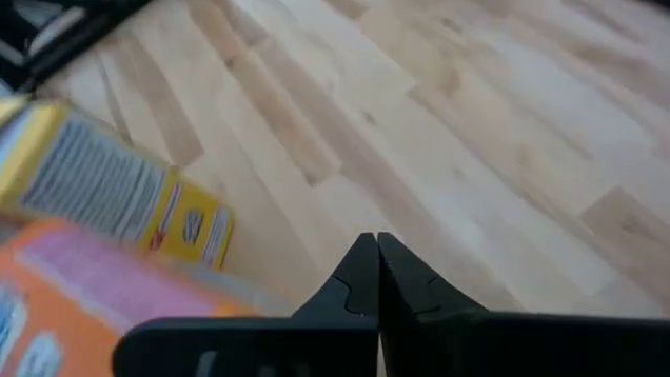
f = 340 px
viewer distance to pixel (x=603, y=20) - 36 cm
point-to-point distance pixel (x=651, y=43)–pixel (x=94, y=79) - 79 cm
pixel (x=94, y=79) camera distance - 61 cm
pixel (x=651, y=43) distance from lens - 33 cm
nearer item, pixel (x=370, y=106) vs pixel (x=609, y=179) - pixel (x=609, y=179)
